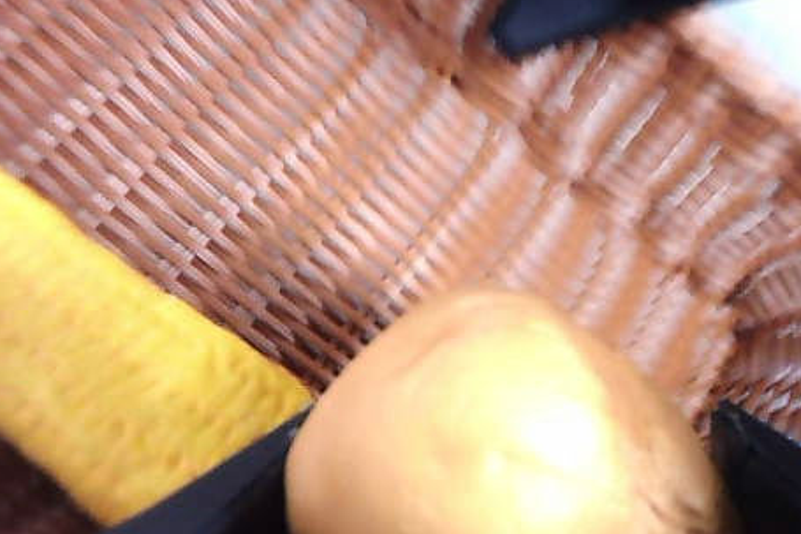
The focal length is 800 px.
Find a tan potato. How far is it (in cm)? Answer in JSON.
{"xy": [513, 519], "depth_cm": 9.7}
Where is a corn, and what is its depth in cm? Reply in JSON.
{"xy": [102, 374], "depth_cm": 18.5}
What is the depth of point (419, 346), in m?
0.115
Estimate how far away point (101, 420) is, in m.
0.182
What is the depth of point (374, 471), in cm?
10.3
